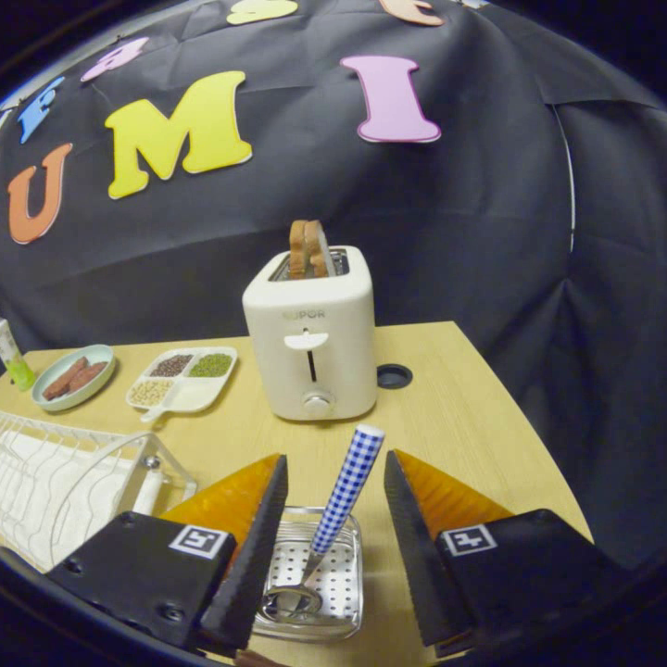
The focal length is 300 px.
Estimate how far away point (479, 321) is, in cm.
61.8
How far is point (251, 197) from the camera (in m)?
0.485
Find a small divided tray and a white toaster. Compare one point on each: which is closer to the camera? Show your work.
Small divided tray: at (187, 395), depth ≈ 36.5 cm
White toaster: at (311, 313), depth ≈ 24.3 cm
Depths: 24.3 < 36.5
Closer to the camera: white toaster
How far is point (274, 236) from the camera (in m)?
0.523
